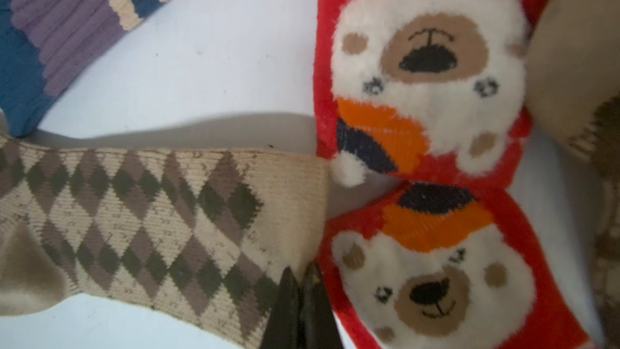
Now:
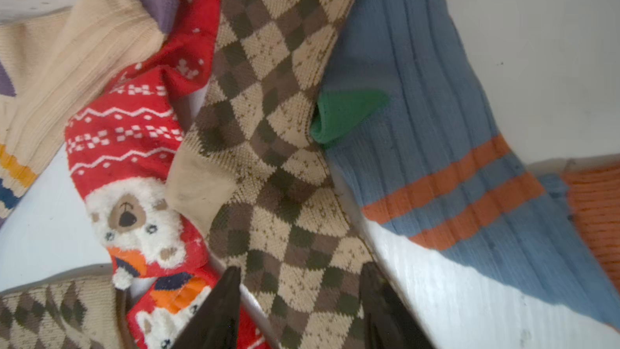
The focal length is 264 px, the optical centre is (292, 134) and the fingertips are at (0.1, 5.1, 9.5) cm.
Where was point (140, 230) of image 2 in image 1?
[461, 84]
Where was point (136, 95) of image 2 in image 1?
out of view
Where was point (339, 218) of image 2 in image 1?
out of view
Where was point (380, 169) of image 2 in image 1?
out of view
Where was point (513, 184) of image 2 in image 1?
out of view
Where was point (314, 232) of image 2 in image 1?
out of view
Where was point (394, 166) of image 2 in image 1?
out of view
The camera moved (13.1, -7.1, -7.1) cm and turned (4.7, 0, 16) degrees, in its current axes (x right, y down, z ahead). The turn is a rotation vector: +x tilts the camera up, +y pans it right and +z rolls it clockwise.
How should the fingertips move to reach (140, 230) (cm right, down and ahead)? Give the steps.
In image 1: (461, 84)
Lens distortion: small
With the camera's turn undone = (461, 84) rotated by (-4.7, 0, -16) degrees = (441, 62)
Disparity in x = 441 - 140 = 301 px
Pixels from centre = 441 - 292 = 149 px
Depth = (focal length * move right - pixels from centre * move ahead) / disparity = (264 * 13.1 - 149 * (-7.1)) / 301 = (3458.4 - (-1057.9)) / 301 = 4516.3 / 301 = 15.0 cm
Right of the camera ~ -8.7 cm
Down from the camera ~ 5.1 cm
From the fingertips = (right, down, depth) - fingertips = (-8.7, 5.1, 15.0) - (0.1, 5.1, 9.5) = (-8.8, 0.0, 5.5) cm
Would closing now pinch that exact spot? no
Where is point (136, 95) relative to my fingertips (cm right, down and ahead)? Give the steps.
In image 1: out of view, so can't triangulate
Depth ~ 14.9 cm
Right of the camera ~ -8.8 cm
Down from the camera ~ -2.0 cm
From the fingertips = (right, down, depth) - fingertips = (-8.8, -2.0, 14.9) - (0.1, 5.1, 9.5) = (-8.9, -7.1, 5.4) cm
Would closing now pinch that exact spot? no
